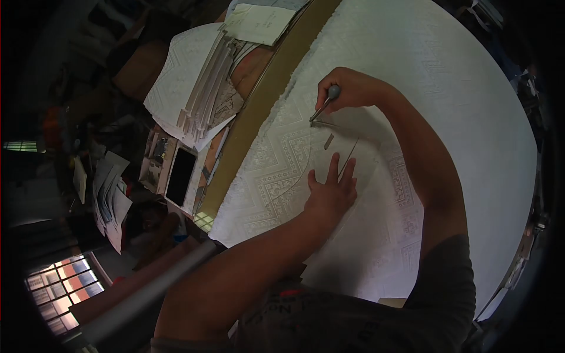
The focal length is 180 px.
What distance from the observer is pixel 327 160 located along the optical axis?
1.222 ft

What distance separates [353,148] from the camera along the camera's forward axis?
363mm

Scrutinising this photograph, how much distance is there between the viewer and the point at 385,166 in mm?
351

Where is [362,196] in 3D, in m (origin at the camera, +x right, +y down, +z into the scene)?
(0.180, 0.054, 0.362)

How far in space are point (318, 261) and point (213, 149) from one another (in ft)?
1.25

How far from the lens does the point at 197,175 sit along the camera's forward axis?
454 millimetres

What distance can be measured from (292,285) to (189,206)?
13.72 inches

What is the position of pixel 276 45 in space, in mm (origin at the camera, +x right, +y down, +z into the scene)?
(-9, -345, 402)

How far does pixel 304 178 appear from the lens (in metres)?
0.39

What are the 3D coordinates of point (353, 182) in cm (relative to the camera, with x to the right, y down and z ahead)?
(15.0, 2.2, 34.6)

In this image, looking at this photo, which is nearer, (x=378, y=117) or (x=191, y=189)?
(x=378, y=117)

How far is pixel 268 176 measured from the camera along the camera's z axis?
0.40m

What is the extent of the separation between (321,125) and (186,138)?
1.073 feet

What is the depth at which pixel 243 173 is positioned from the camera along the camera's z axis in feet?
1.32

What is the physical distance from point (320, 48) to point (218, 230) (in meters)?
0.53

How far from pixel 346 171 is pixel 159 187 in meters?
0.50

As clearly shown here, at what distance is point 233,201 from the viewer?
16.33 inches

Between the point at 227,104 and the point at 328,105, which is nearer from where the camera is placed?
the point at 328,105

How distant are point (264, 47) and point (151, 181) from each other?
53.5 centimetres

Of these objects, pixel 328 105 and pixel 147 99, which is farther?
pixel 147 99

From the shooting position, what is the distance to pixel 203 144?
0.45m
